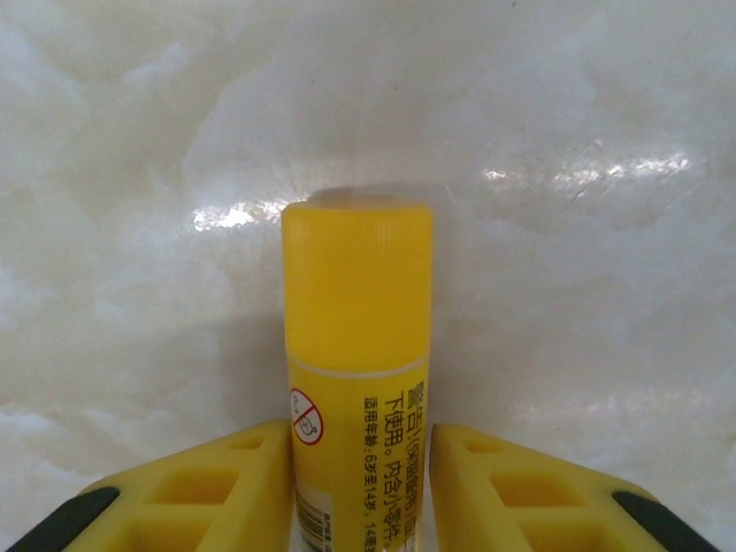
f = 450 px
Is it more than 0.032 m from the camera to the yellow glue stick @ (x=358, y=346)?
1: No 2: Yes

2: Yes

Tell me the distance from the viewpoint to the spot at (x=216, y=301).
1: 0.159 m 2: 0.095 m

2: 0.095 m

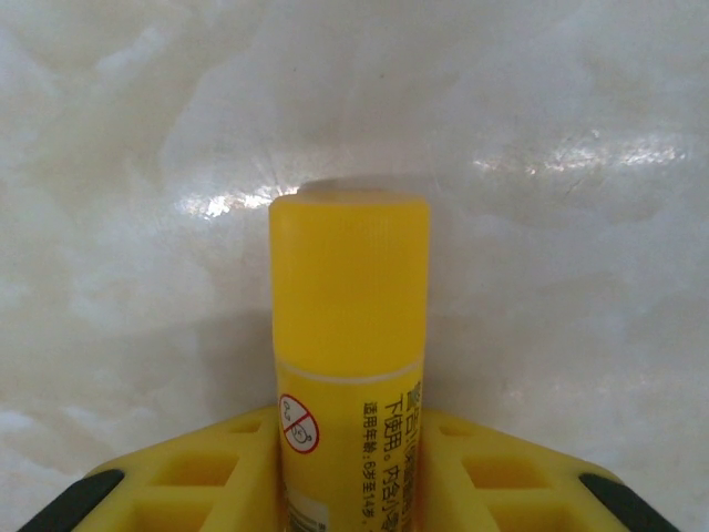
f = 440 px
Is it more than 0.03 m from the camera to the spot at (x=503, y=96)?
1: No 2: Yes

2: Yes

Tell me the distance from the viewpoint to the glue stick @ (x=349, y=321).
1: 0.117 m 2: 0.062 m 3: 0.033 m 4: 0.017 m

2: 0.062 m

